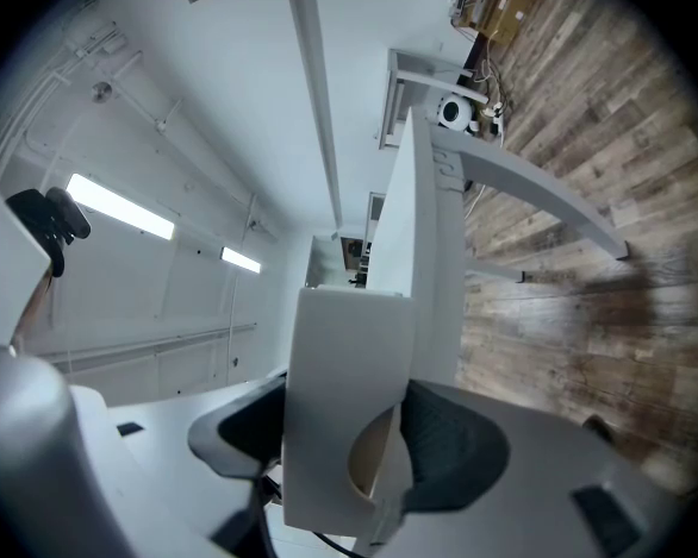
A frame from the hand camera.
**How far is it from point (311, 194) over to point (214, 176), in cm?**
169.3

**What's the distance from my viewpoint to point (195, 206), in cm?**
213.7

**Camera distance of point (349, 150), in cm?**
221.9

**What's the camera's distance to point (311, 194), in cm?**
323.4

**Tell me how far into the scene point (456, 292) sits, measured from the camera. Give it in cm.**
16.9

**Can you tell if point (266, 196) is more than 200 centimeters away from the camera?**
Yes.

